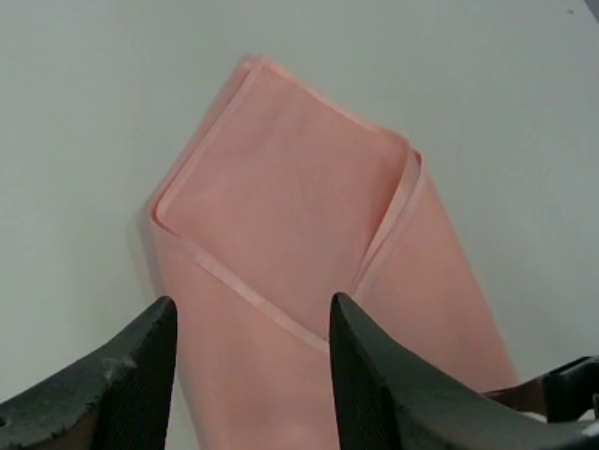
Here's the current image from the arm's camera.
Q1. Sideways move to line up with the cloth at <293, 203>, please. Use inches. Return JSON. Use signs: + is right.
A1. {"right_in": 1.2}

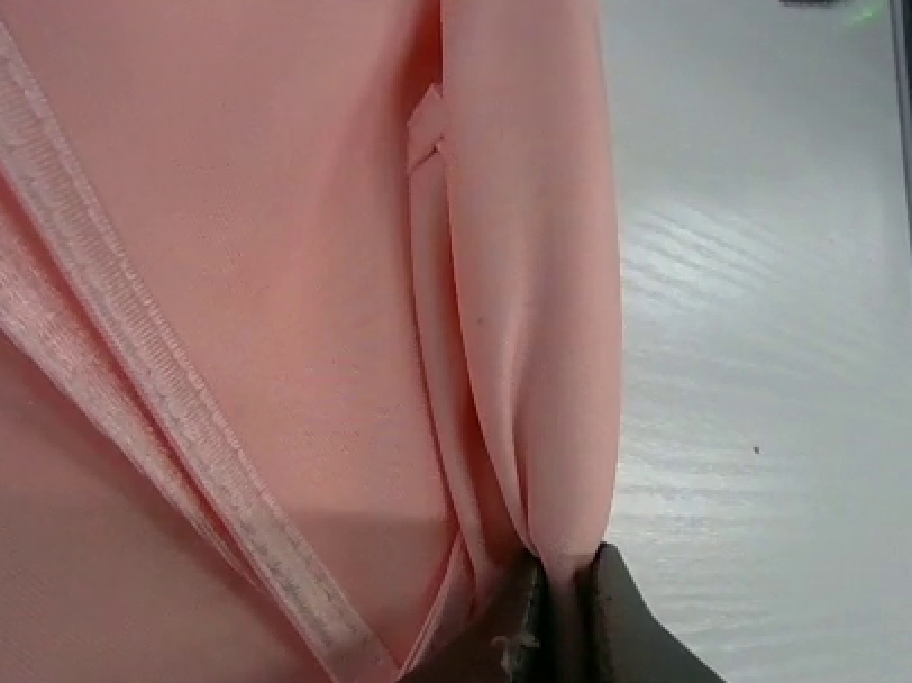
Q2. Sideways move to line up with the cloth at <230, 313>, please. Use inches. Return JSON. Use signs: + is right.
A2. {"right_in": -1.8}

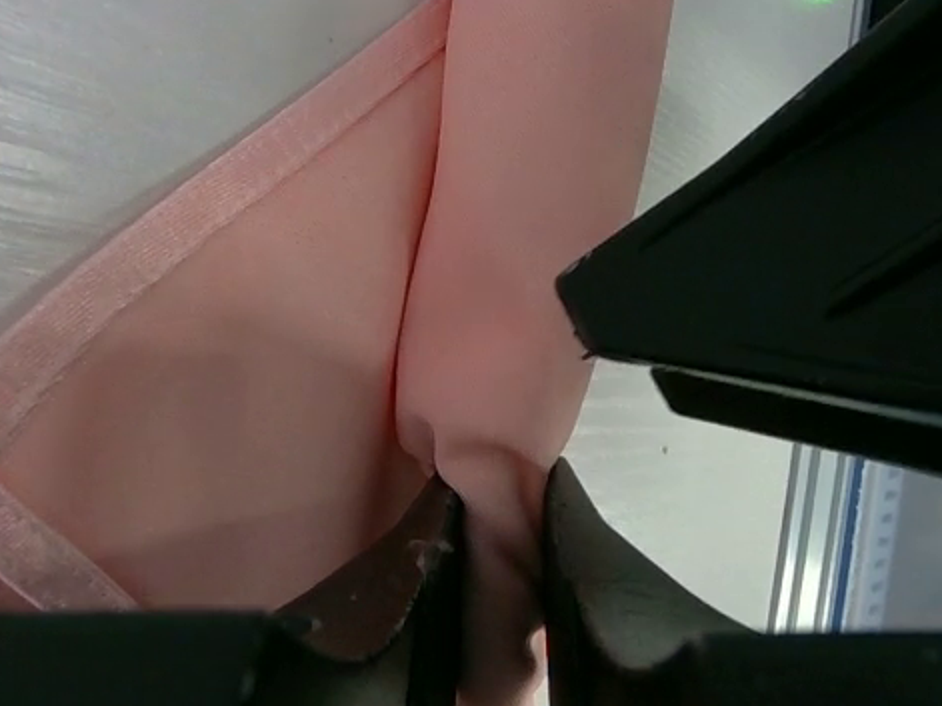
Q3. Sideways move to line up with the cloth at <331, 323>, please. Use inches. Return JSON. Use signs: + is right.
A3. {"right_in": -1.0}

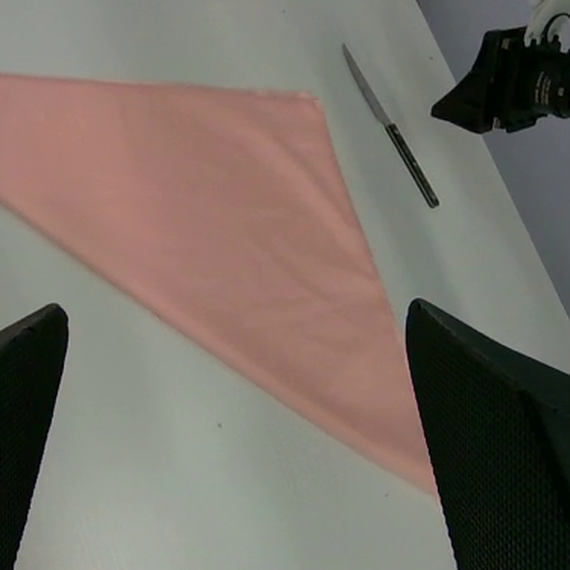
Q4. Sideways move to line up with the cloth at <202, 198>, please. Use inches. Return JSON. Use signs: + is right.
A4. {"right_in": -1.1}

